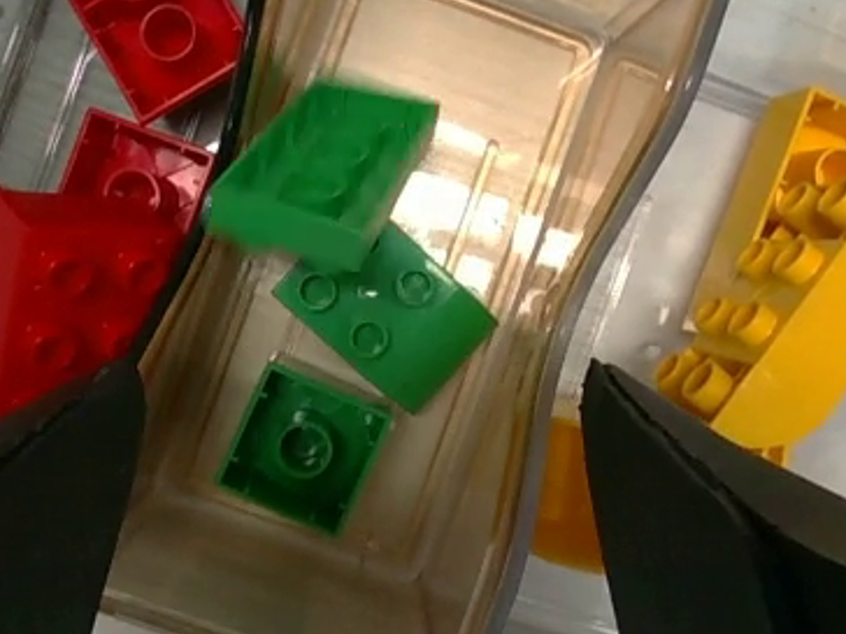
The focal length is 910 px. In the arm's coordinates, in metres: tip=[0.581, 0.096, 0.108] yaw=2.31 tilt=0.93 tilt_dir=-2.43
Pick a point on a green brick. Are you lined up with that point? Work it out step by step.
Green brick: at (400, 319)
Where the gripper would land if it went straight down: (361, 368)
Gap right in the image ≈ 0.009 m
Gap up in the image ≈ 0.012 m
Image right, in the arm's axes = (cos(yaw), sin(yaw)) = (cos(2.31), sin(2.31)) = (-0.674, 0.739)
Image up, in the arm's axes = (-sin(yaw), cos(yaw)) = (-0.739, -0.674)
Move = gap right × image right + gap up × image up = 0.009 × (-0.674, 0.739) + 0.012 × (-0.739, -0.674) = (-0.015, -0.001) m
Goal = tip + move = (0.581, 0.096) + (-0.015, -0.001) = (0.566, 0.095) m
Length of the move = √((-0.015)² + (-0.001)²) = 0.015 m
Lined up (within 0.02 m)? 0.015 < 0.02, so yes
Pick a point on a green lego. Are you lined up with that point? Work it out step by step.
Green lego: at (307, 444)
Where the gripper would land if it went straight down: (361, 368)
Gap right in the image ≈ -0.012 m
Gap up in the image ≈ -0.018 m
Image right, in the arm's axes = (cos(yaw), sin(yaw)) = (cos(2.31), sin(2.31)) = (-0.674, 0.739)
Image up, in the arm's axes = (-sin(yaw), cos(yaw)) = (-0.739, -0.674)
Move = gap right × image right + gap up × image up = -0.012 × (-0.674, 0.739) + (-0.018) × (-0.739, -0.674) = (0.021, 0.003) m
Goal = tip + move = (0.581, 0.096) + (0.021, 0.003) = (0.602, 0.099) m
Length of the move = √(0.021² + 0.003²) = 0.021 m
Lined up (within 0.02 m)? 0.021 ≥ 0.02, so no
